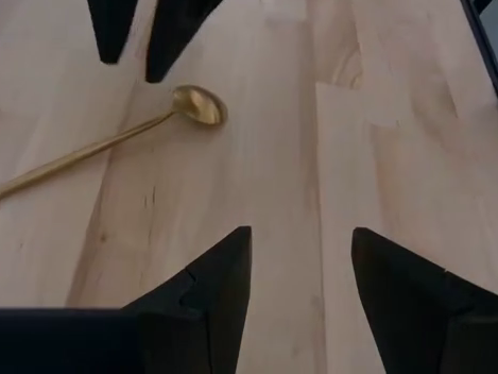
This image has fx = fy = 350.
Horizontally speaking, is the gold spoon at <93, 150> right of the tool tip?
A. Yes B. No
B.
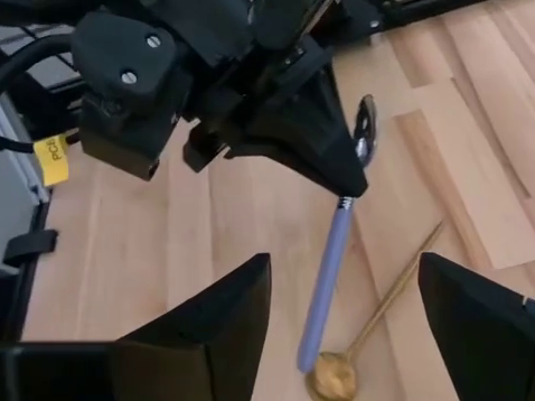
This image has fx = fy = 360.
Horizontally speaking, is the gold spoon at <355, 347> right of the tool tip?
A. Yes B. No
A.
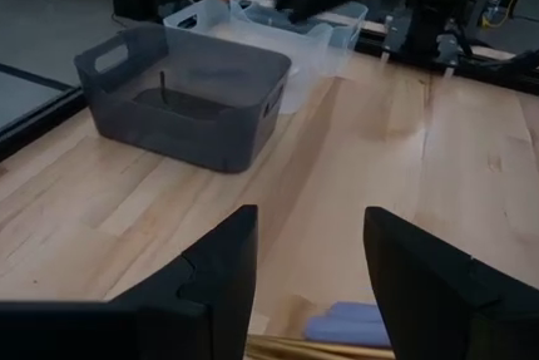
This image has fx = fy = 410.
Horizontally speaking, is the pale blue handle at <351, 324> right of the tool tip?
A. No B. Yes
B.
